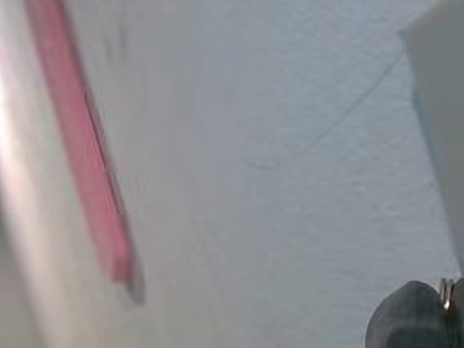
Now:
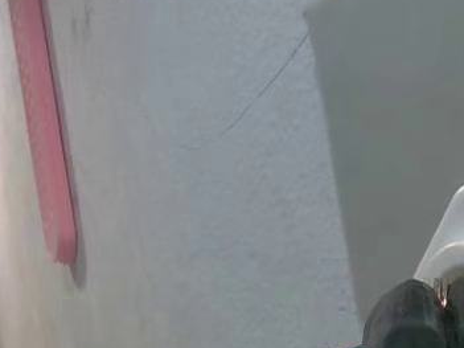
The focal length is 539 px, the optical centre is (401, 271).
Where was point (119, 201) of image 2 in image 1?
[178, 220]
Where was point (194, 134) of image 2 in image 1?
[267, 153]
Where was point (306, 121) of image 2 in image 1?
[406, 139]
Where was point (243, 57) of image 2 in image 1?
[322, 75]
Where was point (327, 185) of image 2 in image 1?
[436, 204]
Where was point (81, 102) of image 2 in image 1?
[122, 122]
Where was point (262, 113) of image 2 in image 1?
[350, 131]
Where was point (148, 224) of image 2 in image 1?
[216, 242]
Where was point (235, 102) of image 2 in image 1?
[316, 121]
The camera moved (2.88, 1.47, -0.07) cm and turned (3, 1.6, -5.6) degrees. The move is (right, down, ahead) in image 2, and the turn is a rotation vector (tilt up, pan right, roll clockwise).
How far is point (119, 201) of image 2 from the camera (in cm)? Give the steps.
Match in image 1: (178, 220)
Lens distortion: small
Without the rotation = (178, 220) rotated by (-3, -1.6, 5.6) degrees = (166, 226)
Disparity in x = 166 - 119 = 47 px
Pixels from centre = 166 - 401 = -235 px
Depth = (focal length * move right - pixels from centre * move ahead) / disparity = (539 * 2.88 - (-235) * (-0.07)) / 47 = (1552.32 - 16.45) / 47 = 1535.87 / 47 = 32.7 cm
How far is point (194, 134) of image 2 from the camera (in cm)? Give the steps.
Match in image 1: (267, 153)
Lens distortion: small
Without the rotation = (267, 153) rotated by (-3, -1.6, 5.6) degrees = (263, 168)
Disparity in x = 263 - 194 = 69 px
Pixels from centre = 263 - 401 = -138 px
Depth = (focal length * move right - pixels from centre * move ahead) / disparity = (539 * 2.88 - (-138) * (-0.07)) / 69 = (1552.32 - 9.66) / 69 = 1542.66 / 69 = 22.4 cm
